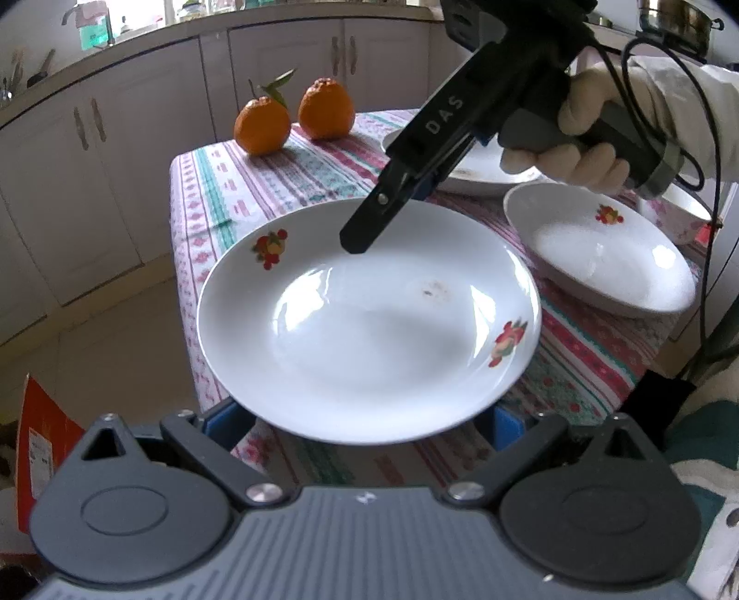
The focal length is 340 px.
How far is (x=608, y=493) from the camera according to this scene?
48 millimetres

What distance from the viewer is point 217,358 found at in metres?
0.139

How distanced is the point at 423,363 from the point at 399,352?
0.045ft

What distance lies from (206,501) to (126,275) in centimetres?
124.1

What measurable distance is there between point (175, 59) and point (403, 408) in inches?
42.01

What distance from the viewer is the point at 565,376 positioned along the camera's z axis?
6.66 inches

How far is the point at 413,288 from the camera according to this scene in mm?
205

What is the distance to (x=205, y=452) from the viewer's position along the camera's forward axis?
0.072 meters

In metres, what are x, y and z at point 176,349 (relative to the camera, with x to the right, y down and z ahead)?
(-0.568, 0.118, 0.915)

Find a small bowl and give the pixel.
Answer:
(678, 217)

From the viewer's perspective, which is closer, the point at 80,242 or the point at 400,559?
the point at 400,559

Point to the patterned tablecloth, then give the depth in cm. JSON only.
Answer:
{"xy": [277, 184], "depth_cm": 34.6}

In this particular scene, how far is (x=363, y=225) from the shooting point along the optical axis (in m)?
0.167

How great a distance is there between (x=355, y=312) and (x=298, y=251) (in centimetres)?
5.8

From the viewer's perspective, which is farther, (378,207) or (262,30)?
(262,30)

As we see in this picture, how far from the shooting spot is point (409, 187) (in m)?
0.151

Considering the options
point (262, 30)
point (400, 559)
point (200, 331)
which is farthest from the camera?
point (262, 30)

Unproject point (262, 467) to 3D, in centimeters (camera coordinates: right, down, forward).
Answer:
(-4.7, 7.1, 13.9)

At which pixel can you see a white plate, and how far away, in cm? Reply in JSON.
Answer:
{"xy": [369, 323], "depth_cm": 19.1}

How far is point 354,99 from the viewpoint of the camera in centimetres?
105.9
